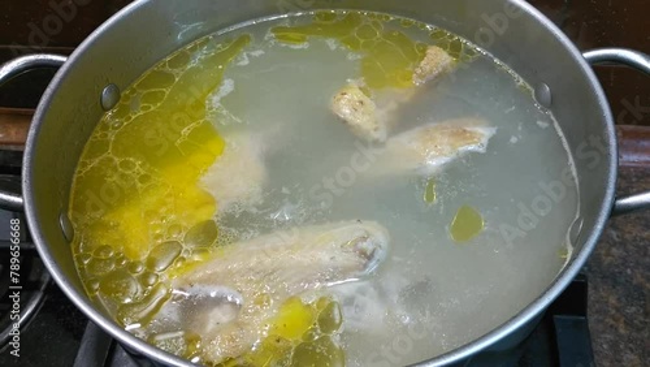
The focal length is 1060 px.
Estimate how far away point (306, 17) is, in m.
0.584
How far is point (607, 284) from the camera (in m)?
0.581
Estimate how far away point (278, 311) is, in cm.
47.0
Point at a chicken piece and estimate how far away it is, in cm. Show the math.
Location: (271, 281)
Edges: (169, 318), (382, 227)
Size in pixels = √((382 − 169)² + (318 − 227)²) = 232 px
Real size ≈ 10.5 cm
Depth = focal length × real size / size in pixels = 1060 × 10.5 / 232 = 48.0 cm
